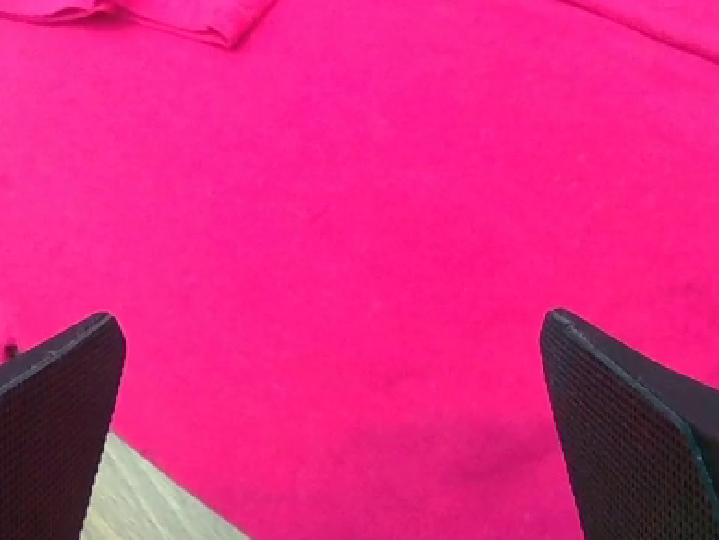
Prompt: How far does point (304,529) lie from the point of view of this shot? (Unit: centimetres)
Response: 29.2 cm.

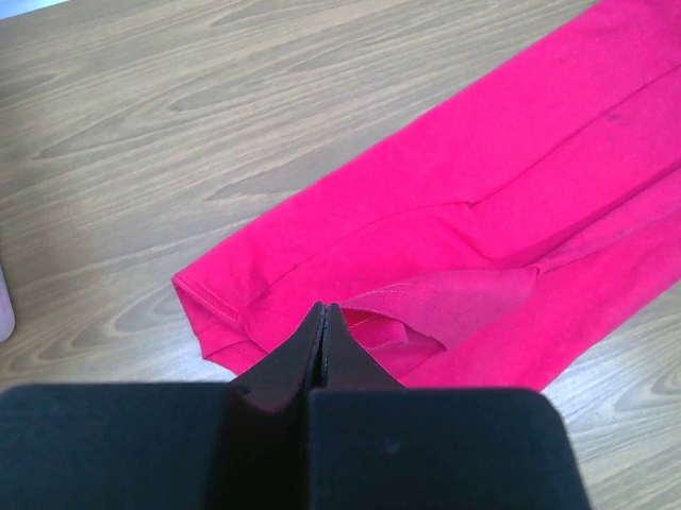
Prompt: How far does point (577,214) lie from the point of view of this shot? (Unit: centimetres)
Response: 35.9 cm.

